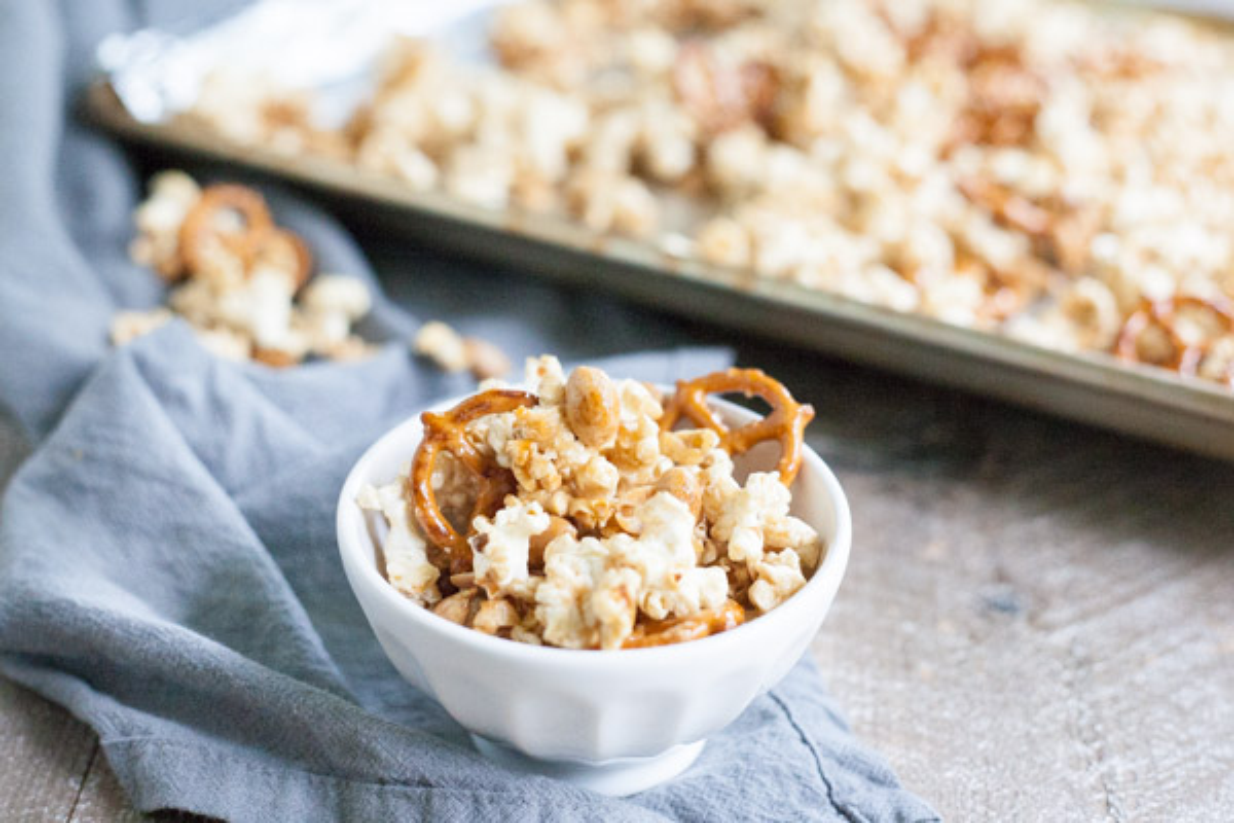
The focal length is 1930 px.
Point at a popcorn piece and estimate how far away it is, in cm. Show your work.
Position in the image: (402, 544)
Endpoints: (377, 486), (428, 603)
Size in the image = sqrt((428 - 377)^2 + (603 - 486)^2) = 128 px
Real size ≈ 3.0 cm
Depth = focal length * real size / size in the image = 1930 * 3.0 / 128 = 45.2 cm
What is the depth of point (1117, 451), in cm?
61.8
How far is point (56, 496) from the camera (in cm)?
54.2
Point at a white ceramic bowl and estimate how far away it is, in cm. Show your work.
Position in the image: (593, 688)
Endpoints: (383, 647), (799, 655)
Size in the image = sqrt((799 - 383)^2 + (655 - 647)^2) = 416 px
Real size ≈ 9.3 cm
Depth = focal length * real size / size in the image = 1930 * 9.3 / 416 = 43.1 cm
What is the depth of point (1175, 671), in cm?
52.8
